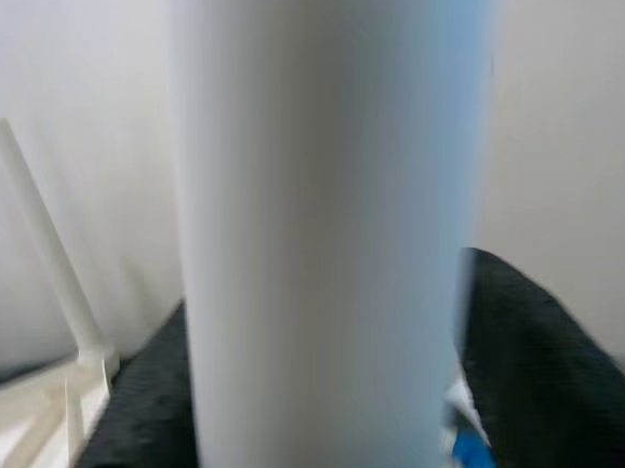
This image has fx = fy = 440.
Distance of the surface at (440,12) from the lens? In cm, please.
6.0 cm.
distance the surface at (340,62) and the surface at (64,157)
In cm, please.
61.1 cm.
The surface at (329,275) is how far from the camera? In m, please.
0.061 m.
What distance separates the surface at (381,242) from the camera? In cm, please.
6.2 cm.
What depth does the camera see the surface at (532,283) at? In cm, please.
7.6 cm.
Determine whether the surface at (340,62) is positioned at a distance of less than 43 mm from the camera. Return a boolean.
False
